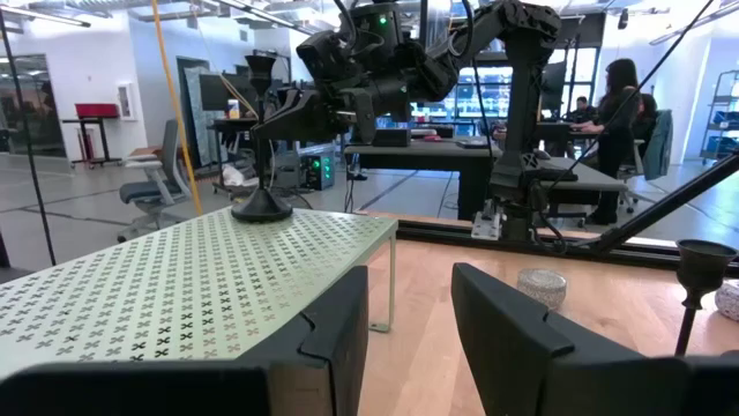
Prompt: Am I right that point (40, 218) is closer to the camera than point (360, 175), or not?
Response: no

Prompt: please estimate depth for point (126, 86)
(Unit: feet)
Response: approx. 16.4 ft

Prompt: How much more remote from the camera is point (208, 52) than point (484, 354) in feet?
Response: approx. 15.0 ft

Prompt: How far does point (484, 354) sit from point (208, 52) in feet?
Response: approx. 17.7 ft

Prompt: Which object has the greater depth, point (614, 28) or point (64, 297)?
Response: point (614, 28)

Prompt: What is the distance between point (126, 86) and point (360, 175), measured point to point in feet?
Response: approx. 17.3 ft

